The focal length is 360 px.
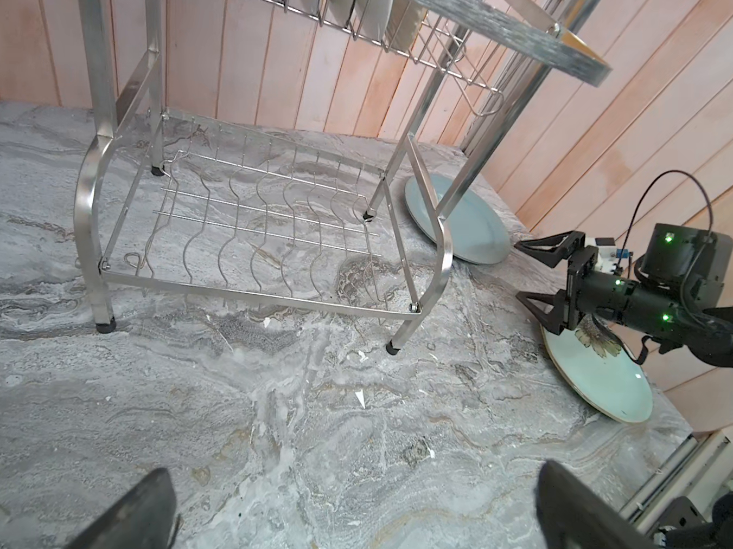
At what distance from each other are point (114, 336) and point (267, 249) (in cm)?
19.7

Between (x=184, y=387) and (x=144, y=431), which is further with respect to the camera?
(x=184, y=387)

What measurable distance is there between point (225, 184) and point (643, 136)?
2.431 feet

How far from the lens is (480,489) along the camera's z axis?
0.393m

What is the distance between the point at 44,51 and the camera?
0.461m

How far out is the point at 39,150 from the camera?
43.0 cm

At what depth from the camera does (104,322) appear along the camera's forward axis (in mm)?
327

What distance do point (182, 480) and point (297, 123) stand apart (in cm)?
59.9

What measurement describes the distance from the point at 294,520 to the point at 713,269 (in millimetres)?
490

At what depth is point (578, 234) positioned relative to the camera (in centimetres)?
52.2

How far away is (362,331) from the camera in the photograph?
0.458 metres

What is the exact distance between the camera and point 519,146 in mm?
880

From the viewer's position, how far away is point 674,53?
64.3cm

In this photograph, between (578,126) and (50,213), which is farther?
(578,126)

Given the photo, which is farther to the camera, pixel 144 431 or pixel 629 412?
pixel 629 412

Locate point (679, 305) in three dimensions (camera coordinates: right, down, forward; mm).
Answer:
(350, 33, 421)

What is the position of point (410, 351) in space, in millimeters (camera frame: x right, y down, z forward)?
(55, 93, 468)

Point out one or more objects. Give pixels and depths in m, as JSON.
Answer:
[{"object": "teal plate", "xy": [600, 386], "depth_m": 0.570}]
